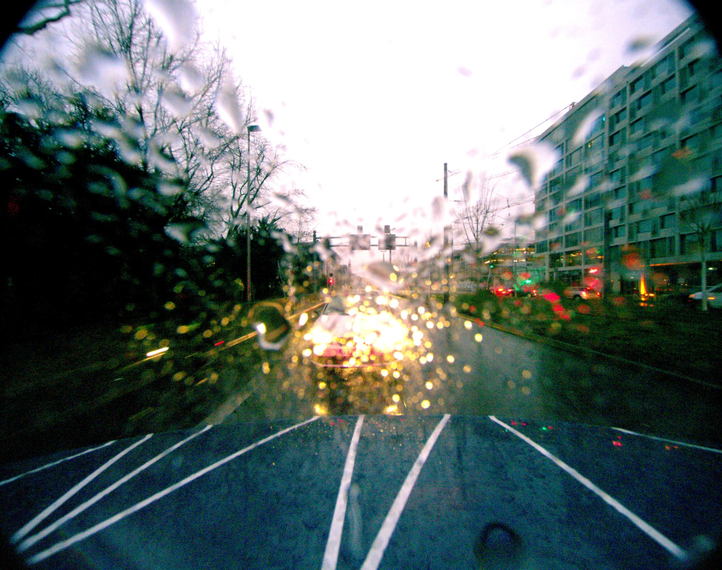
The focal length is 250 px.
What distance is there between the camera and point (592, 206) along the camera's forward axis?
44.4 m

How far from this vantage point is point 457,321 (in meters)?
11.1

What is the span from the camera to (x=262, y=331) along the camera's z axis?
9.22 m

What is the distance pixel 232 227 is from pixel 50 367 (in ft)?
86.6

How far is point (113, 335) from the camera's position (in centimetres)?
471

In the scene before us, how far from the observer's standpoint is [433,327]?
9782 mm

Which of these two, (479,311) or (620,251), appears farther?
(620,251)

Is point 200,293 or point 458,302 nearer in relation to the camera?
point 200,293

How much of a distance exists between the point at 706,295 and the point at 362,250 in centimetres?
2341

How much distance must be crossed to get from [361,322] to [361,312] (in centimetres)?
129

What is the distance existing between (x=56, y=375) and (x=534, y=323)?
41.4 feet

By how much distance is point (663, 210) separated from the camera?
32.0m

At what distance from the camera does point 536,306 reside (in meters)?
15.9

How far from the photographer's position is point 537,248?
58.3 meters

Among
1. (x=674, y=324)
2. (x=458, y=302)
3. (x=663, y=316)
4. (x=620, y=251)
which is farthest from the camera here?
(x=620, y=251)

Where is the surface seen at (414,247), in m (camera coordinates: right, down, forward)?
(5.70, -4.40, 27.58)

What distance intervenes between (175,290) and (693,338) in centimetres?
1443

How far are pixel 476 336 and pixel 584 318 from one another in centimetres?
639

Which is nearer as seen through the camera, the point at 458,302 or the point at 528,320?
the point at 528,320

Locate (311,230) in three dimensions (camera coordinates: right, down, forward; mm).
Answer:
(-5956, -6597, 29406)

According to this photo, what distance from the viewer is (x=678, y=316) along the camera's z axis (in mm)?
10781

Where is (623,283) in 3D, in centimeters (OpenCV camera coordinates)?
(4022, -64, 3901)

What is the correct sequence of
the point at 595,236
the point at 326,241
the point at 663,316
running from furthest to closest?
the point at 595,236
the point at 326,241
the point at 663,316
